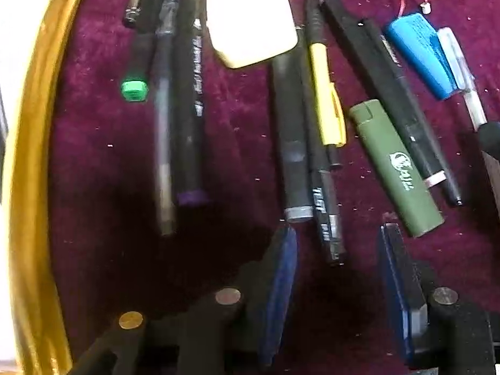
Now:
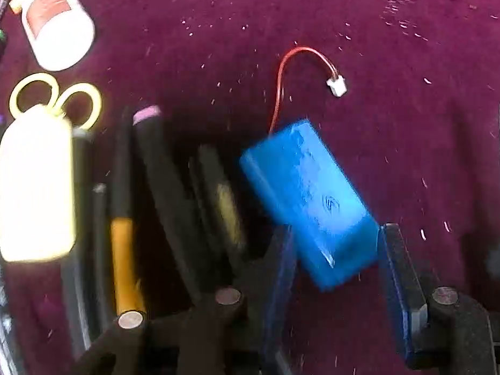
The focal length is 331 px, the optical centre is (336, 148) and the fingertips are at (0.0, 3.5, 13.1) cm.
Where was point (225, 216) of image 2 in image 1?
[387, 49]
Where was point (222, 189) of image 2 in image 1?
[383, 37]
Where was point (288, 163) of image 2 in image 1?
[416, 30]
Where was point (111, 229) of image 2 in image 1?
[311, 49]
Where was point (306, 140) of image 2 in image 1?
[423, 21]
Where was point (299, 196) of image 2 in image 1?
[424, 46]
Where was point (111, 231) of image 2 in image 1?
[311, 49]
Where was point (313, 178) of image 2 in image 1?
[430, 38]
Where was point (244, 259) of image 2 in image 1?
[402, 71]
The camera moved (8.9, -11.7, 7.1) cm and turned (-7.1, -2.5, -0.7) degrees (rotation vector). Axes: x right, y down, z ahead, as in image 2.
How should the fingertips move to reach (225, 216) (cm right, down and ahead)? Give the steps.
Same point in image 1: (387, 49)
Lens distortion: small
With the camera's turn undone = (387, 49) rotated by (7.1, 2.5, 0.7) degrees = (406, 2)
Shift in y = 2 − 216 = -214 px
Pixels from centre = 2 − 148 = -146 px
Depth = (focal length × move down − pixels from centre × move ahead) ÷ shift = (331 × (-11.7) − (-146) × 7.1) ÷ (-214) = (-3872.7 − (-1036.6)) ÷ (-214) = -2836.1 ÷ (-214) = 13.3 cm
Right of the camera ≈ -4.7 cm
Down from the camera ≈ 2.9 cm
From the fingertips = (right, down, depth) − fingertips = (-4.7, 2.9, 13.3) − (0.0, 3.5, 13.1) = (-4.7, -0.6, 0.2) cm
Would closing now pinch that exact spot? maybe
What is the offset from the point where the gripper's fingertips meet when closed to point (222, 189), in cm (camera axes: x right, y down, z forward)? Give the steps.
Same point in image 1: (383, 37)
Lens distortion: small
With the camera's turn undone = (383, 37) rotated by (7.1, 2.5, 0.7) degrees = (402, -11)
Shift in y = -11 − 189 = -200 px
Pixels from centre = -11 − 148 = -159 px
Depth = (focal length × move down − pixels from centre × move ahead) ÷ shift = (331 × (-11.7) − (-159) × 7.1) ÷ (-200) = (-3872.7 − (-1128.9)) ÷ (-200) = -2743.8 ÷ (-200) = 13.7 cm
Right of the camera ≈ -4.9 cm
Down from the camera ≈ 1.8 cm
From the fingertips = (right, down, depth) − fingertips = (-4.9, 1.8, 13.7) − (0.0, 3.5, 13.1) = (-4.9, -1.7, 0.6) cm
Would closing now pinch that exact spot? maybe
